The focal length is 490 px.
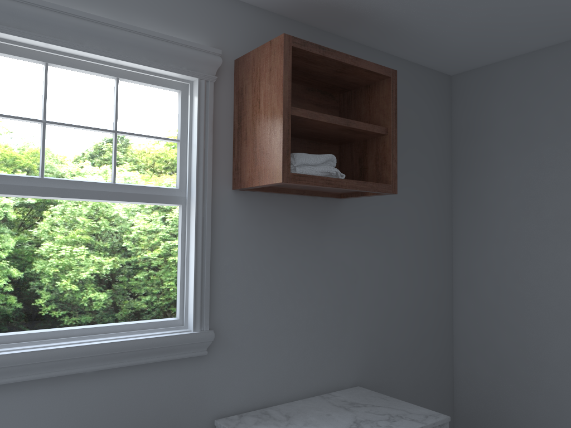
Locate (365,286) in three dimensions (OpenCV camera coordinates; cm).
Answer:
(42, 38, 258)

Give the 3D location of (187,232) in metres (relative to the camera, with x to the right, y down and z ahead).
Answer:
(-0.40, 0.07, 2.01)

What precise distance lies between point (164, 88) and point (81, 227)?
1233 cm

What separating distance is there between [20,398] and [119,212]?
41.7 feet

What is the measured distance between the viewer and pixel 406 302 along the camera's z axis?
9.09ft

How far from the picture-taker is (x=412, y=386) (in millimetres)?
2776

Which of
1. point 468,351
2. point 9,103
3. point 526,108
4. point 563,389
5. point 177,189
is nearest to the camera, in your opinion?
point 177,189

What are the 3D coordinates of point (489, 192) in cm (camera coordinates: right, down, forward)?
(119, -12, 288)

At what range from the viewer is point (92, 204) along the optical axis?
44.3 ft

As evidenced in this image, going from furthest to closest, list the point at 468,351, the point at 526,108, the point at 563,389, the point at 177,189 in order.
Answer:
1. the point at 468,351
2. the point at 526,108
3. the point at 563,389
4. the point at 177,189

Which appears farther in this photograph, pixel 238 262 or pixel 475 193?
pixel 475 193

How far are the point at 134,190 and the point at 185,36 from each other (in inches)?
26.1

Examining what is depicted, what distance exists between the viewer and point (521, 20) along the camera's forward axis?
2.34 metres

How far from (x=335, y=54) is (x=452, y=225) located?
152 centimetres

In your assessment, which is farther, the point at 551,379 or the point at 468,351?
the point at 468,351

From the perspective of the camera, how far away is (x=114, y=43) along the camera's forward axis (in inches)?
70.7

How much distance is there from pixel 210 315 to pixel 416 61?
1.89 meters

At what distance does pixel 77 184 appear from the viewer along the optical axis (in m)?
1.80

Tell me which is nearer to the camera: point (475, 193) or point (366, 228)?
point (366, 228)

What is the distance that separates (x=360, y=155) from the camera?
92.9 inches

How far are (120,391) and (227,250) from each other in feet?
2.21

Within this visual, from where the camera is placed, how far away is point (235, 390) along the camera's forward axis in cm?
208

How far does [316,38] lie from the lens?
96.1 inches
